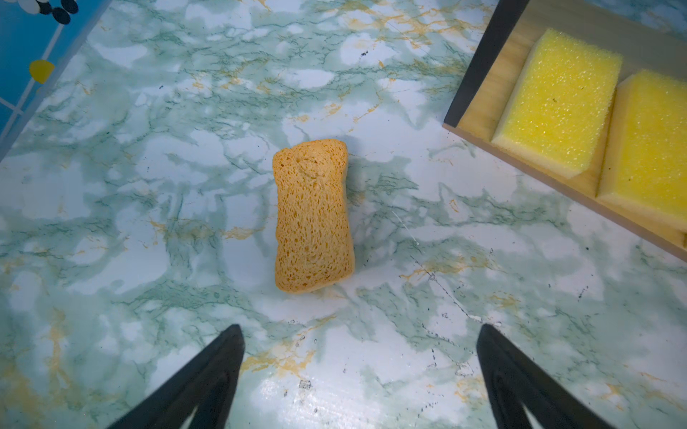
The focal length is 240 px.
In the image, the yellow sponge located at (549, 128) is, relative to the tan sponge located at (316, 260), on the right.
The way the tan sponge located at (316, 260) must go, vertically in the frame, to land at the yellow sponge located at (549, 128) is up.
